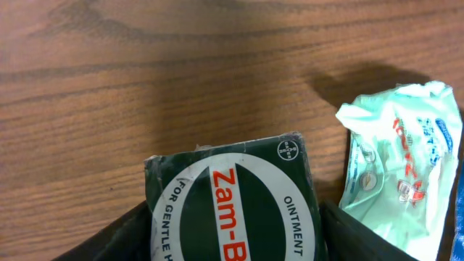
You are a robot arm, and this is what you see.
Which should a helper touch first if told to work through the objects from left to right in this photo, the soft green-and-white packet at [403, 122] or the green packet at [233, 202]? the green packet
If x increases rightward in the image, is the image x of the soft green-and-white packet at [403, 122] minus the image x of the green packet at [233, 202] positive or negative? positive
